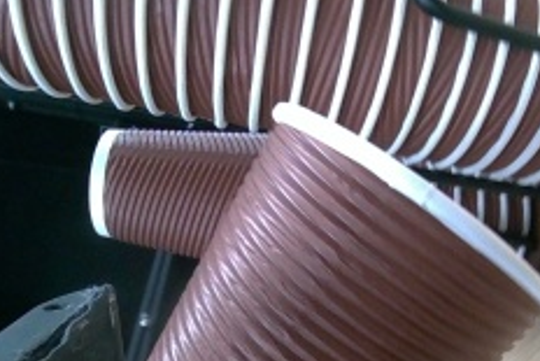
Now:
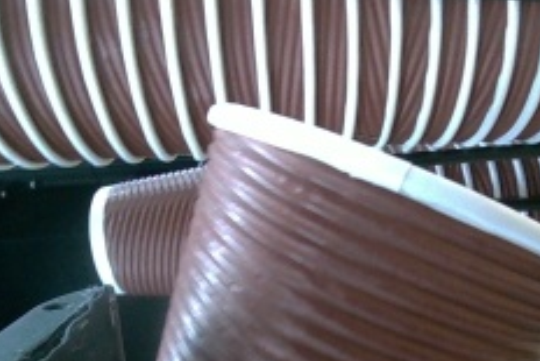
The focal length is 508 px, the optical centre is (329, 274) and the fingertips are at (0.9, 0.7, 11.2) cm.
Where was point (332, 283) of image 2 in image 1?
[354, 261]
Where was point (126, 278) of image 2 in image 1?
[117, 224]
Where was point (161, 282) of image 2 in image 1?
[150, 234]
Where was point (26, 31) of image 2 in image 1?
out of view
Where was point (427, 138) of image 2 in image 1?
[432, 157]
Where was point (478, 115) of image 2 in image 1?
[483, 147]
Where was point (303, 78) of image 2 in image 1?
[337, 76]
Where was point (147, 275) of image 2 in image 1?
[139, 225]
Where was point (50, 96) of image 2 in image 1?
[96, 35]
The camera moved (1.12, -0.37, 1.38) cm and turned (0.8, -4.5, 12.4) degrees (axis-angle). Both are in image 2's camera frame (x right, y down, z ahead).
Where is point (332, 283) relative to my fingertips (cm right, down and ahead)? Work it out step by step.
Same point in image 1: (354, 261)
Lens distortion: small
Corrected for the turn = (354, 261) rotated by (-0.8, 4.5, -12.4) degrees = (391, 259)
Shift in x = 391 - 332 = 59 px
Pixels from centre = 391 - 329 = 62 px
Depth = (focal length · move right - pixels from centre · move ahead) / shift = (508 · 1.12 - 62 · 1.38) / 59 = (568.96 - 85.56) / 59 = 483.4 / 59 = 8.2 cm
Right of the camera = (x - centre x) · depth / focal length = (332 - 329) · 8.2 / 508 = 0.0 cm
Down from the camera = (y - centre y) · depth / focal length = (283 - 274) · 8.2 / 508 = 0.1 cm
From the fingertips = (right, down, depth) - fingertips = (0.0, 0.1, 8.2) - (0.9, 0.7, 11.2) = (-0.9, -0.6, -3.0) cm
Between the fingers? maybe
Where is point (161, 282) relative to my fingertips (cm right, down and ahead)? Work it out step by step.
Same point in image 1: (150, 234)
Lens distortion: small
Corrected for the turn = (150, 234) rotated by (-0.8, 4.5, -12.4) degrees = (190, 276)
Shift in x = 190 - 161 = 29 px
Pixels from centre = 190 - 329 = -139 px
Depth = (focal length · move right - pixels from centre · move ahead) / shift = (508 · 1.12 - (-139) · 1.38) / 29 = (568.96 - (-191.82)) / 29 = 760.78 / 29 = 26.2 cm
Right of the camera = (x - centre x) · depth / focal length = (161 - 329) · 26.2 / 508 = -8.7 cm
Down from the camera = (y - centre y) · depth / focal length = (282 - 274) · 26.2 / 508 = 0.4 cm
From the fingertips = (right, down, depth) - fingertips = (-8.7, 0.4, 26.2) - (0.9, 0.7, 11.2) = (-9.6, -0.3, 15.0) cm
Between the fingers? no
